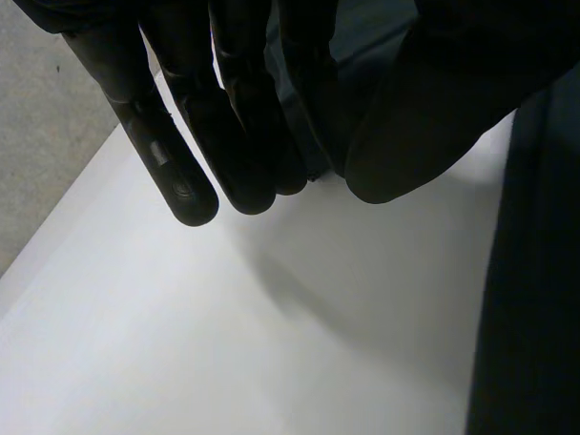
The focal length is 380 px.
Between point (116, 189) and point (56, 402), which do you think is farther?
point (116, 189)

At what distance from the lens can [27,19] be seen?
47.0 centimetres

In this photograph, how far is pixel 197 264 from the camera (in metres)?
0.227

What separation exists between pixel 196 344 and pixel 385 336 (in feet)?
0.332

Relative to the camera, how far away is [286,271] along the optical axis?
0.177 meters

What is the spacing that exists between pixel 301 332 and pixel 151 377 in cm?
9.9

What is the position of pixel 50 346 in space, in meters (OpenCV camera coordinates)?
(-0.197, 0.107, 0.307)

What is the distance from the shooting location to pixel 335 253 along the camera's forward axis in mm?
165

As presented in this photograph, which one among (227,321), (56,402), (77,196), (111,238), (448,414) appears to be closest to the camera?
(448,414)

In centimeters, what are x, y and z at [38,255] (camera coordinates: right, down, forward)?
(-32.3, 4.9, 48.0)

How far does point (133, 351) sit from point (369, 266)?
0.514 feet

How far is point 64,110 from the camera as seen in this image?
523mm

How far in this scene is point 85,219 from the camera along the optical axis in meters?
0.428

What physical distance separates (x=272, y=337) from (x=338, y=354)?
0.112 feet

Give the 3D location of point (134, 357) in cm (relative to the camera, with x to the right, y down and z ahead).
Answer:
(-9.1, 8.2, 21.9)

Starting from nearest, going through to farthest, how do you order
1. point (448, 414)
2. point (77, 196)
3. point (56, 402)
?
1. point (448, 414)
2. point (56, 402)
3. point (77, 196)

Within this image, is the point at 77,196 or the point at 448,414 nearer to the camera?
the point at 448,414

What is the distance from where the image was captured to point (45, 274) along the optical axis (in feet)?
1.383

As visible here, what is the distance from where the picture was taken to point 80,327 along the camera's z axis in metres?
0.289

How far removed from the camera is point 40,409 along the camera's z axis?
0.859 ft

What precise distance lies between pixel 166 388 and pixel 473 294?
5.94 inches

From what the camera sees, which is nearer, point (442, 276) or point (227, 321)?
point (442, 276)

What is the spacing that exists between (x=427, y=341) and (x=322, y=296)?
4.6cm
